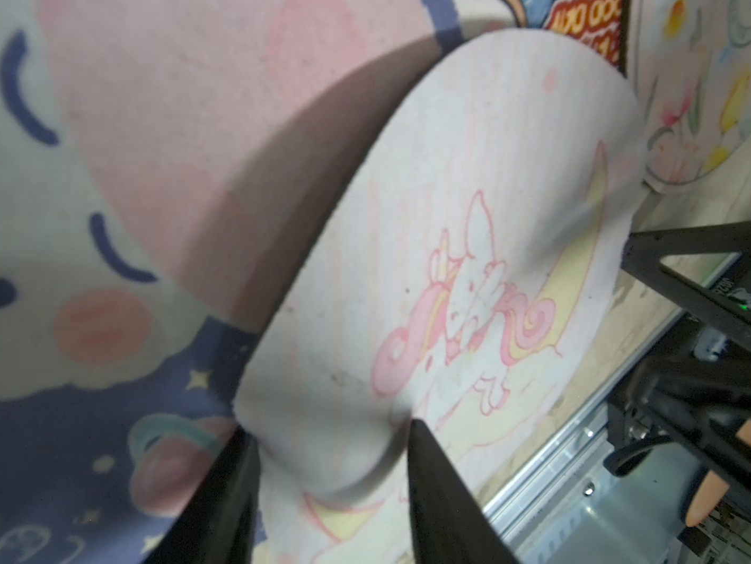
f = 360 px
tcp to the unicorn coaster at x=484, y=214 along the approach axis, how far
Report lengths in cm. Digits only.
2.4
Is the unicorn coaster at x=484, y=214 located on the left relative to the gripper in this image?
no
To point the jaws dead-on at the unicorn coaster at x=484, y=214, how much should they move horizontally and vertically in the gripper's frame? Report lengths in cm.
3.6 to the right, 5.1 up
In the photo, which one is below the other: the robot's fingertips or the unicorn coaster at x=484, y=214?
the robot's fingertips
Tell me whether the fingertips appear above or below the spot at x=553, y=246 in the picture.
below
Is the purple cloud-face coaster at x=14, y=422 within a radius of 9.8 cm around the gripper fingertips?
yes
